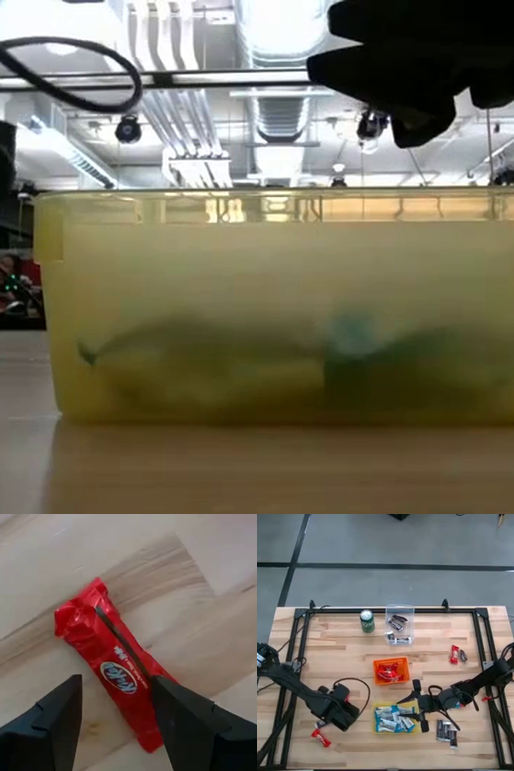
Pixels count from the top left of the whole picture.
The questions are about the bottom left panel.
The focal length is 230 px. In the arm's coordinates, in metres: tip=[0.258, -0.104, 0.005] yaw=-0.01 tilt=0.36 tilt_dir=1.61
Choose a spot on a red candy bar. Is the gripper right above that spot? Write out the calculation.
Red candy bar: at (112, 659)
Where the gripper would land: (117, 683)
Error right in the picture: about -0.002 m
Error up in the picture: about 0.012 m
Picture right, in the arm's axes = (cos(yaw), sin(yaw)) = (cos(-0.01), sin(-0.01)) = (1.000, -0.010)
Picture up, in the arm's axes = (-sin(yaw), cos(yaw)) = (0.010, 1.000)
Move = error right * picture right + error up * picture up = -0.002 * (1.000, -0.010) + 0.012 * (0.010, 1.000) = (-0.002, 0.012) m
New position = tip + move = (0.258, -0.104) + (-0.002, 0.012) = (0.256, -0.092) m
Length of the move = sqrt((-0.002)^2 + 0.012^2) = 0.012 m
Lined up (within 0.02 m)? 0.012 < 0.02, so yes
